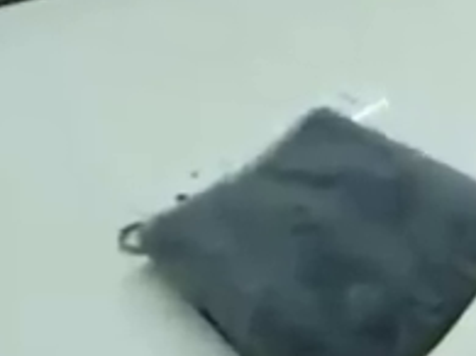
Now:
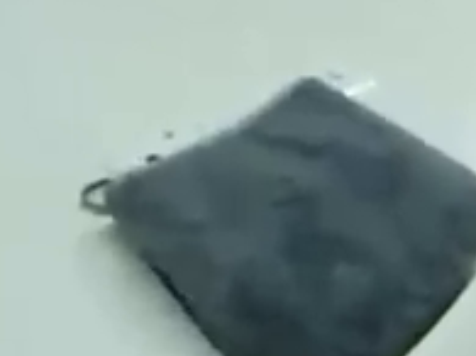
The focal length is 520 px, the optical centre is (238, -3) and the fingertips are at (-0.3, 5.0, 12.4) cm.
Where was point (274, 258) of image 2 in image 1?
[293, 284]
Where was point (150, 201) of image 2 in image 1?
[177, 239]
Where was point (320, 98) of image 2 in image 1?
[332, 127]
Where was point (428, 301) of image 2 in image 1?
[439, 309]
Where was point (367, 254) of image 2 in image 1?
[377, 273]
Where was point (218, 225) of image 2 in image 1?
[242, 257]
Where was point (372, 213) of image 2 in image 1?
[382, 233]
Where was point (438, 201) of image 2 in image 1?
[445, 215]
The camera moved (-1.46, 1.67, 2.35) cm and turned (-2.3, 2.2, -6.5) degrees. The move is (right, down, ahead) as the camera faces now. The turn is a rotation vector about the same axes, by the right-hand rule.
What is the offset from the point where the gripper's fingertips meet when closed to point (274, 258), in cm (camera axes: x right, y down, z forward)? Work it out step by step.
In image 1: (293, 284)
Lens distortion: large, but it mostly cancels out here
Corrected for the turn = (293, 284) rotated by (2.3, -2.2, 6.5) degrees = (241, 260)
Parallax in x = 241 - 274 = -33 px
Pixels from centre = 241 - 238 = 3 px
Depth = (focal length · move right - pixels from centre · move ahead) / parallax = (520 · (-1.46) - 3 · 2.35) / (-33) = (-759.2 - 7.05) / (-33) = -766.25 / (-33) = 23.2 cm
Right of the camera ≈ 1.7 cm
Down from the camera ≈ 12.9 cm
From the fingertips = (right, down, depth) - fingertips = (1.7, 12.9, 23.2) - (-0.3, 5.0, 12.4) = (2.0, 7.9, 10.8) cm
Between the fingers? no
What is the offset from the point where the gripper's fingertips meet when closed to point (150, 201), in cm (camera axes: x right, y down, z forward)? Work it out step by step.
In image 1: (177, 239)
Lens distortion: too large to triangulate
Depth ≈ 27.4 cm
Right of the camera ≈ -5.0 cm
Down from the camera ≈ 11.5 cm
From the fingertips = (right, down, depth) - fingertips = (-5.0, 11.5, 27.4) - (-0.3, 5.0, 12.4) = (-4.7, 6.5, 15.0) cm
Between the fingers? no
